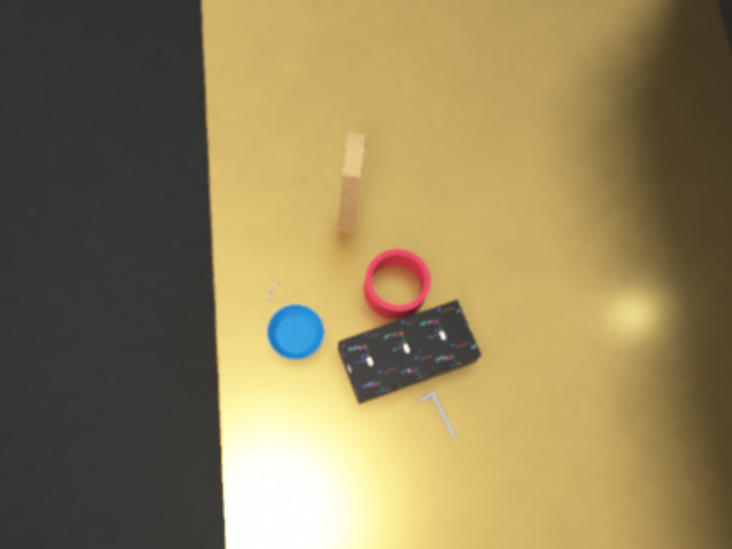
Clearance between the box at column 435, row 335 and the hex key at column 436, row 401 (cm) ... 1.8
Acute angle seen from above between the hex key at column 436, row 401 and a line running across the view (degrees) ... 65
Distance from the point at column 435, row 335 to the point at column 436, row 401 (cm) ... 9.6
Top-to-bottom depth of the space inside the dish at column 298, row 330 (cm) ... 1.4
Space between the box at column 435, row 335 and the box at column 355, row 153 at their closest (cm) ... 16.0
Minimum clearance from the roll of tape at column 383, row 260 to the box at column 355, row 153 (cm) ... 6.1
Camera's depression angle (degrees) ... 71
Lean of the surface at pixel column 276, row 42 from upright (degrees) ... 90
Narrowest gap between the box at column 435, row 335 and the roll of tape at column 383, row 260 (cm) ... 0.9
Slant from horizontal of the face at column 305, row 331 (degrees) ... 1
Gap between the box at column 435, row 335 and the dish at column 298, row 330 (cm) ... 2.3
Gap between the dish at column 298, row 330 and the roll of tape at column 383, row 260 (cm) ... 7.4
